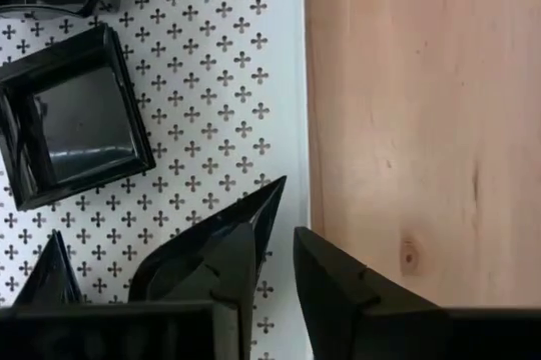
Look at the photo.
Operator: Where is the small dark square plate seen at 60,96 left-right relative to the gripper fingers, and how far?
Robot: Just about 0.096 m to the left.
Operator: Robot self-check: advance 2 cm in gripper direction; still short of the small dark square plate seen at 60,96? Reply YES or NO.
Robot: YES
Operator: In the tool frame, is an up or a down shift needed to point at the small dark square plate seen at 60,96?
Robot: It's up in the gripper's frame.
